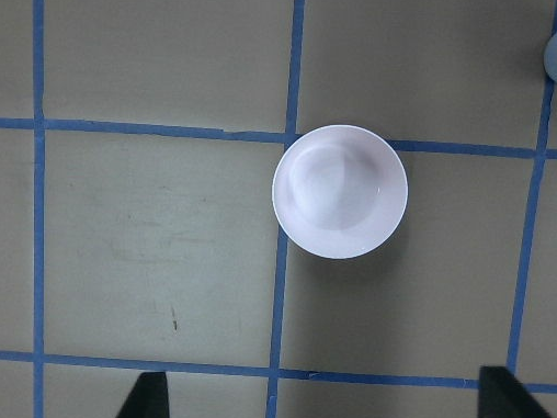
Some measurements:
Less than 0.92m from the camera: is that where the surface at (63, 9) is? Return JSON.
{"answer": true}
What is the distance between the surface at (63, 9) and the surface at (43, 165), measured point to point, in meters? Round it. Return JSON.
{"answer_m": 0.15}
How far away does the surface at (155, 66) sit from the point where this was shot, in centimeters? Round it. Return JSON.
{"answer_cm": 47}
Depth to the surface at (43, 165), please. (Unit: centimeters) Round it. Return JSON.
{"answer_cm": 50}
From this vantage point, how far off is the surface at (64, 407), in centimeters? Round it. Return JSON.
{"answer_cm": 55}
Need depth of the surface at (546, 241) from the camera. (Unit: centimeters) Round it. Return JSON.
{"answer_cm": 50}
